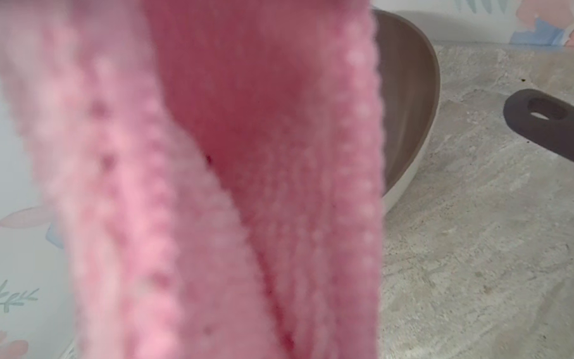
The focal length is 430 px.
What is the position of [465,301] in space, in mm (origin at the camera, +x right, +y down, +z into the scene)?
(146, 95, 351)

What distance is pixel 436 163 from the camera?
443 mm

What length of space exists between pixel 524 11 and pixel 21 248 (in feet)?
2.116

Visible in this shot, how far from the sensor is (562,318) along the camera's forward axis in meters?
0.314

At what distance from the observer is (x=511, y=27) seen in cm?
49.7

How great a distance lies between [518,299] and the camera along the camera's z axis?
0.334 m

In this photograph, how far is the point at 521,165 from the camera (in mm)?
400

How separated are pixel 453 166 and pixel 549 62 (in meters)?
0.144

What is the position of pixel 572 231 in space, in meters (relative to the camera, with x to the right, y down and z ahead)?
(0.227, 0.040, 0.347)

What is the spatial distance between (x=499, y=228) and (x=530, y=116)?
0.124 metres

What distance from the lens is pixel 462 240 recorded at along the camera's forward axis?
1.256 feet

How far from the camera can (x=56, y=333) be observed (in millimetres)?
581

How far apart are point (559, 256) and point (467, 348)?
9.9 centimetres

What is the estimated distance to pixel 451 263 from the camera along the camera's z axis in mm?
375

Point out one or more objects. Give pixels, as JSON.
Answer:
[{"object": "cloth", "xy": [216, 222]}]
